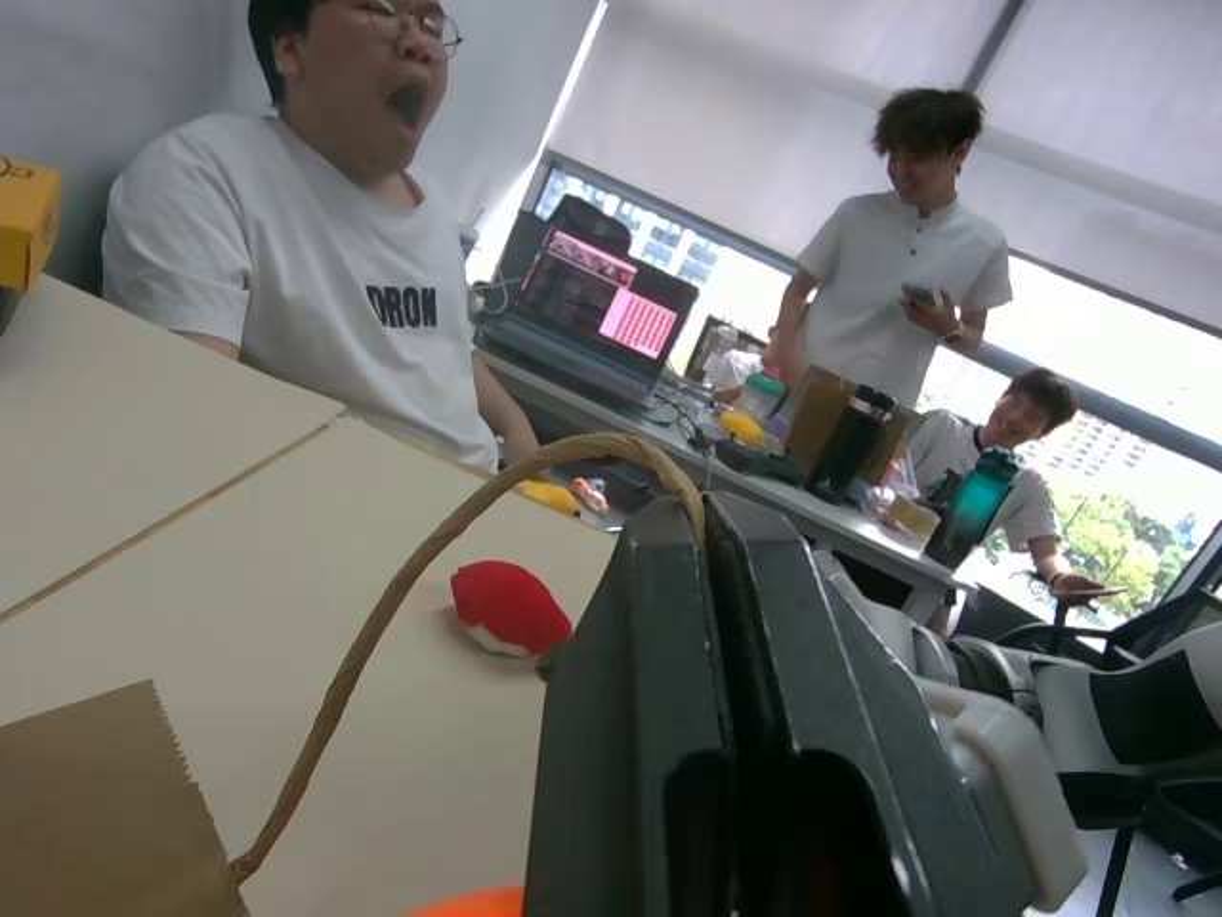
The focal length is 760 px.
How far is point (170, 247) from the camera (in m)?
0.806
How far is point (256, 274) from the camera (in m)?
0.874
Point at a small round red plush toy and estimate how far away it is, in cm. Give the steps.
Pixel: (506, 610)
Opposite edges: (476, 565), (538, 654)
Size in pixels = sqrt((538 - 476)^2 + (654 - 565)^2) = 108 px
Real size: about 6.6 cm
Depth = focal length * real size / size in pixels = 760 * 6.6 / 108 = 46.4 cm
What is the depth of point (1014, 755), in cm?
16.2
